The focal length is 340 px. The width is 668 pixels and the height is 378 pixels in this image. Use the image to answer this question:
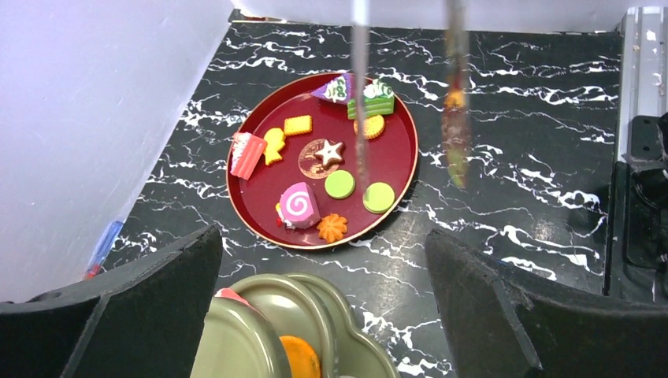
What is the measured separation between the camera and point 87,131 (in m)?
0.538

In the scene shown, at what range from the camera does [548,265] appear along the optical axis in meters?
0.402

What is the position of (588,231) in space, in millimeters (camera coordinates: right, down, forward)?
(313, 48, 405)

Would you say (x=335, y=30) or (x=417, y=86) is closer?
(x=417, y=86)

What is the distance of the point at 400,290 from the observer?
43.5cm

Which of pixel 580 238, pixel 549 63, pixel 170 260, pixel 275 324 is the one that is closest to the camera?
pixel 170 260

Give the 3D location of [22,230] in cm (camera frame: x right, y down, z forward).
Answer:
(-44.5, 5.5, 48.9)

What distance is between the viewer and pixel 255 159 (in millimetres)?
550

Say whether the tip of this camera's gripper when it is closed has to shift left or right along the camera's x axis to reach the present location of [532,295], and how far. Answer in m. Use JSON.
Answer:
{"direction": "right", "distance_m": 0.048}

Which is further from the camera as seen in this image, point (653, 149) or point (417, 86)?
point (417, 86)

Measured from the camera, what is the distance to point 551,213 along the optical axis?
0.424 m

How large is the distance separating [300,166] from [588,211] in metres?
0.391

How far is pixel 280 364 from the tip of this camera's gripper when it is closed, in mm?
98

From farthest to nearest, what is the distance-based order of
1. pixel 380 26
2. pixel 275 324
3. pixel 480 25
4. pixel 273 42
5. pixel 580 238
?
pixel 273 42 → pixel 380 26 → pixel 480 25 → pixel 580 238 → pixel 275 324

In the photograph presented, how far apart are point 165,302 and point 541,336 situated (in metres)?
0.096

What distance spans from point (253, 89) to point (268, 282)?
42.8 centimetres

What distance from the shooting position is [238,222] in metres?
0.538

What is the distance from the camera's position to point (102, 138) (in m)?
0.559

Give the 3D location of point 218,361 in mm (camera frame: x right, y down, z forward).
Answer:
(-68, 106, 212)

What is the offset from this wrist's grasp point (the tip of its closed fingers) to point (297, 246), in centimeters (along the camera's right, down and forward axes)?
(-4.0, 5.7, 32.4)

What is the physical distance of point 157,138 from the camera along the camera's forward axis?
0.642 m

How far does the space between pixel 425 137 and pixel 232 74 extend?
40.5 centimetres

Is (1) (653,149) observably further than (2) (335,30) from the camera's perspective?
No

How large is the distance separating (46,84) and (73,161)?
117 millimetres

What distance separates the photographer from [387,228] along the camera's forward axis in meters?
0.472

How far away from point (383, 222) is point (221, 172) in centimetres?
29.2

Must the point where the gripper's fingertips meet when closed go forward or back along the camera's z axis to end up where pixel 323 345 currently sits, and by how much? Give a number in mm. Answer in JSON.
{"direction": "forward", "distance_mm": 147}
